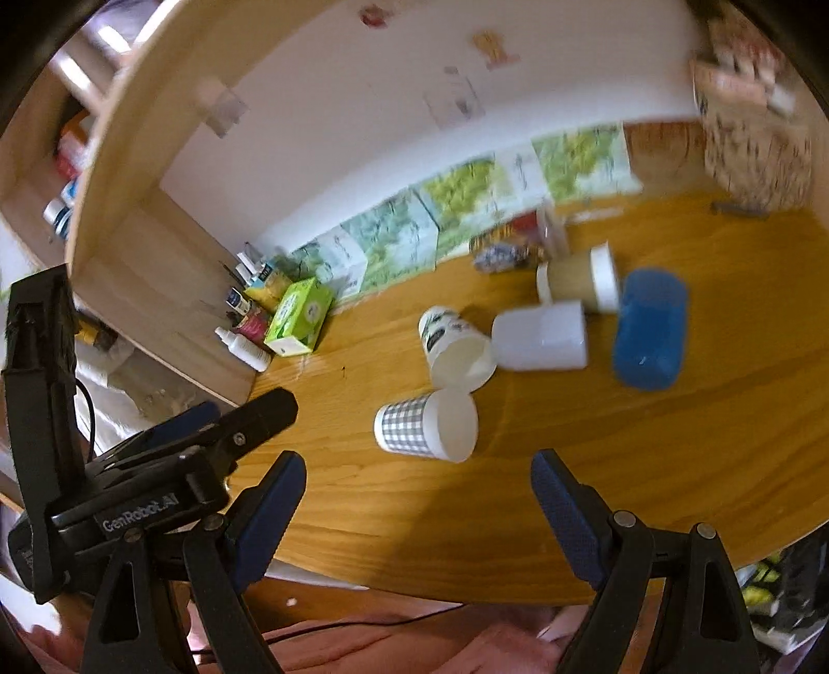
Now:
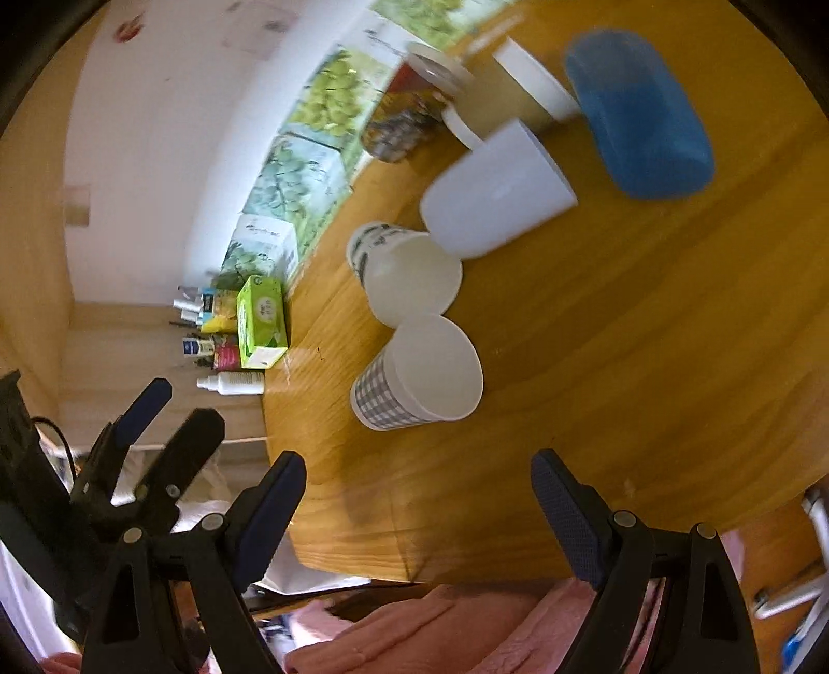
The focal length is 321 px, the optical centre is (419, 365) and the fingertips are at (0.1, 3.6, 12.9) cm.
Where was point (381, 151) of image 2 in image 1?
[479, 261]
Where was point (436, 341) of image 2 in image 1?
[462, 409]
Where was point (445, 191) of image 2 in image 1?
[514, 320]
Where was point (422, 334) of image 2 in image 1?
[456, 401]
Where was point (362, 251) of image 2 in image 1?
[440, 326]
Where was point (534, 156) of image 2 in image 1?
[577, 330]
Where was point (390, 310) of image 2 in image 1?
[440, 376]
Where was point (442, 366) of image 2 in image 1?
[459, 423]
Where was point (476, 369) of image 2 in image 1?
[474, 436]
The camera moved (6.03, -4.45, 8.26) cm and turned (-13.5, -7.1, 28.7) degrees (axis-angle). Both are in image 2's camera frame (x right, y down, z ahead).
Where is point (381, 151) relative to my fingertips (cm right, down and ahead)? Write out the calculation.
Same point in image 1: (479, 261)
Lens distortion: too large to triangulate
Depth by eye ~ 24.8 cm
Right of the camera ~ -3.6 cm
Down from the camera ~ -19.8 cm
From the fingertips = (right, down, depth) - fingertips = (-3.6, -19.8, 24.8) - (0.1, 3.6, 12.9) = (-3.7, -23.4, 11.9) cm
Would the fingertips close on that exact spot? no
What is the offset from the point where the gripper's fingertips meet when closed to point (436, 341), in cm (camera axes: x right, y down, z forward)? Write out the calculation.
Same point in image 1: (462, 409)
Lens distortion: small
Corrected for the turn = (462, 409) rotated by (13.5, 7.1, -28.7) degrees = (500, 299)
Disparity in x = 500 - 436 = 64 px
Pixels from centre = 500 - 419 = 81 px
Depth = (focal length * move right - pixels from centre * move ahead) / disparity = (321 * 6.03 - 81 * 8.26) / 64 = (1935.63 - 669.06) / 64 = 1266.57 / 64 = 19.8 cm
Right of the camera = (x - centre x) * depth / focal length = (436 - 419) * 19.8 / 321 = 1.0 cm
Down from the camera = (y - centre y) * depth / focal length = (341 - 365) * 19.8 / 321 = -1.5 cm
From the fingertips = (right, down, depth) - fingertips = (1.0, -1.5, 19.8) - (0.1, 3.6, 12.9) = (0.9, -5.1, 6.9) cm
Would the fingertips close on that exact spot? no
